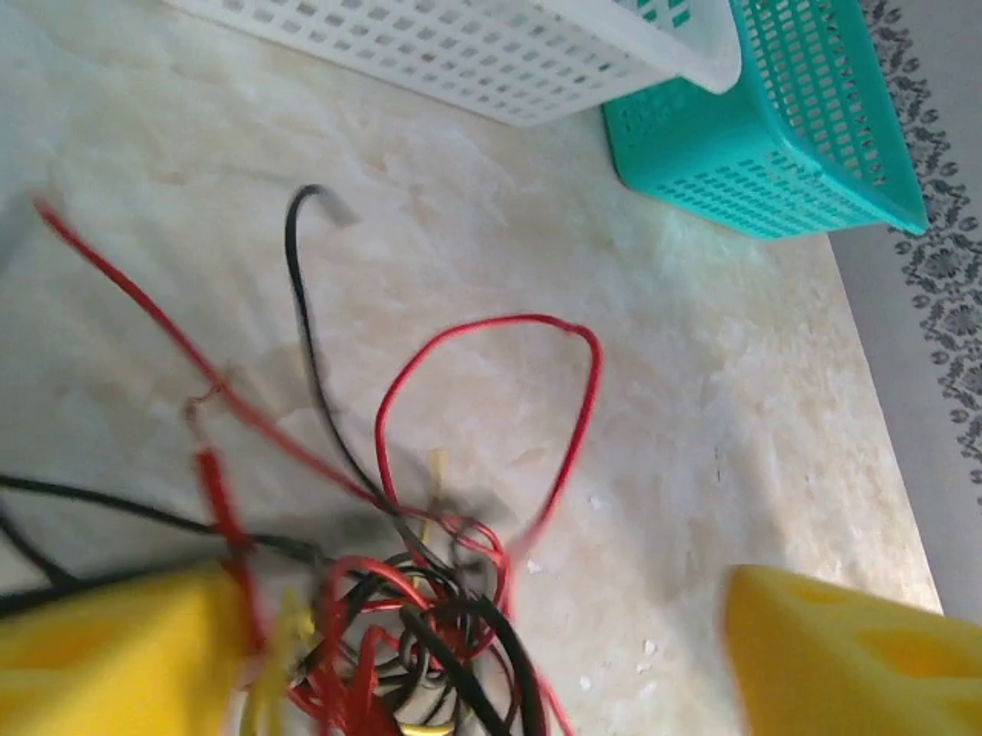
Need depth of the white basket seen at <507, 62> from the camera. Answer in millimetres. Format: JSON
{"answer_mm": 245}
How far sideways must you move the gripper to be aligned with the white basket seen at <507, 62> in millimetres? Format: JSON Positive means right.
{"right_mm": 8}
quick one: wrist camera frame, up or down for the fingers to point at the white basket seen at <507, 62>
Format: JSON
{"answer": "up"}
